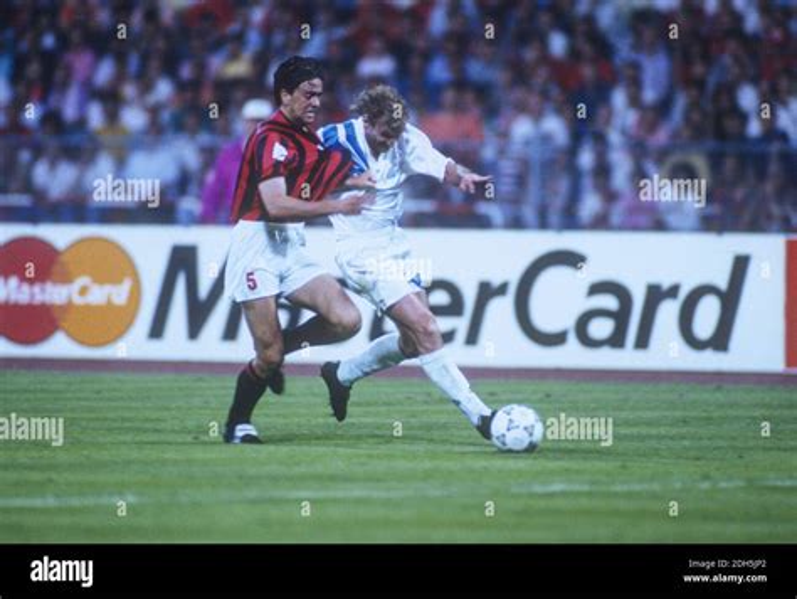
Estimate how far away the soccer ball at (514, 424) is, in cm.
1201.6
